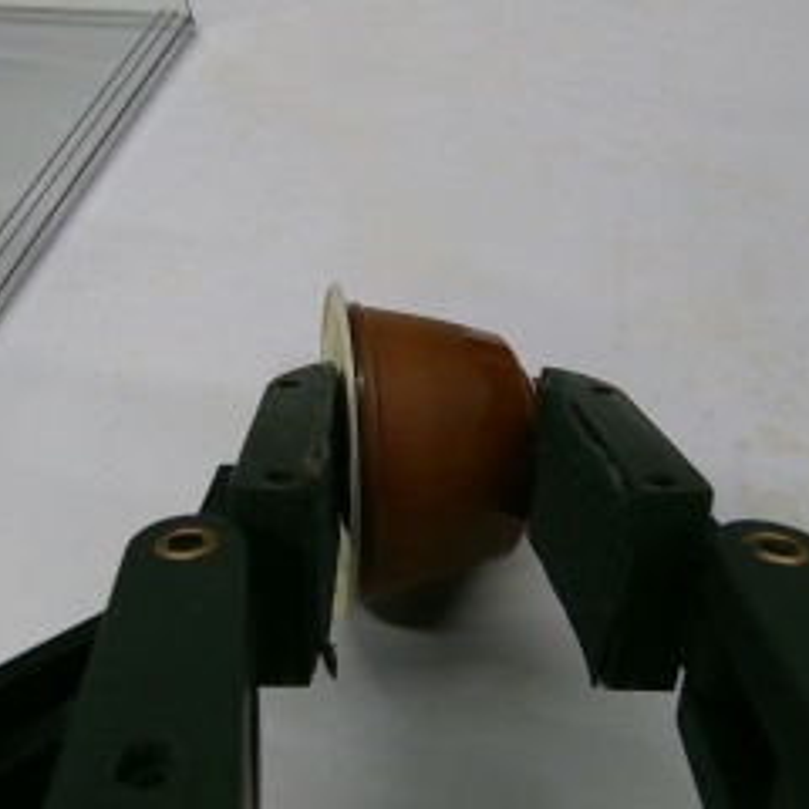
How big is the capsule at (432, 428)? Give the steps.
Physical span ≈ 3.9 cm
Edges: (424, 318), (444, 583)
Apparent span = √((444 - 424)² + (583 - 318)²) = 266 px
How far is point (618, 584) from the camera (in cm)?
7.6
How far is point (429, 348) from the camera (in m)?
0.102
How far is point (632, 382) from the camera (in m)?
0.161
